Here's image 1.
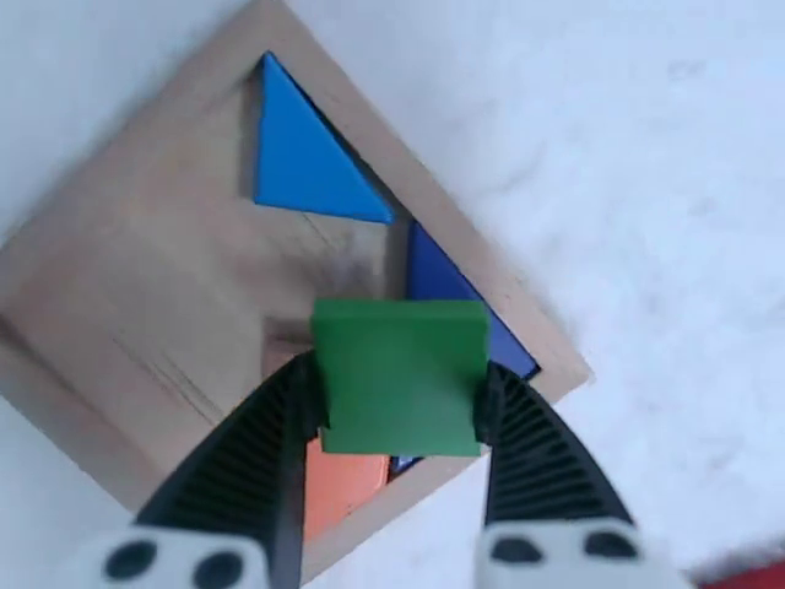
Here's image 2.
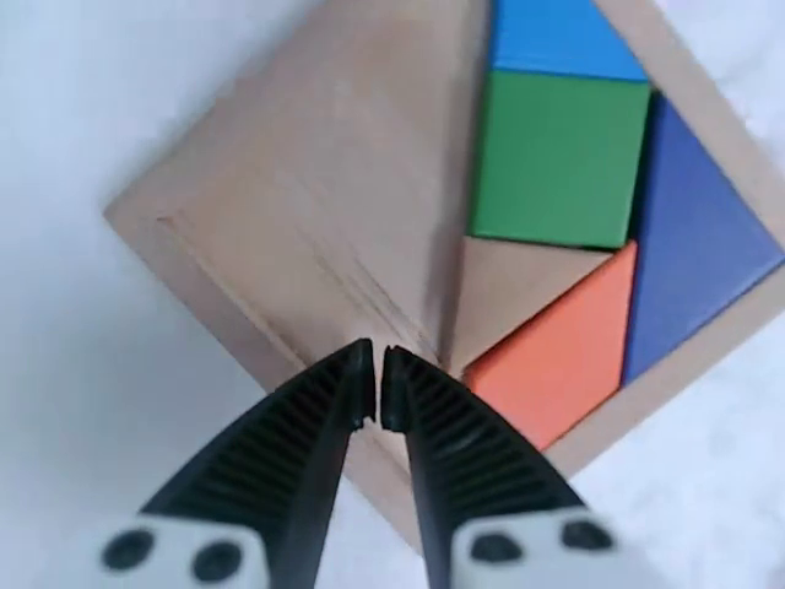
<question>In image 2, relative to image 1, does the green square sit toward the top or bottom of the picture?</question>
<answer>top</answer>
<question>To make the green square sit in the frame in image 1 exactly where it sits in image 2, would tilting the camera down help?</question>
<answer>yes</answer>
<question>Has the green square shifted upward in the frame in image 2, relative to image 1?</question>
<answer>yes</answer>
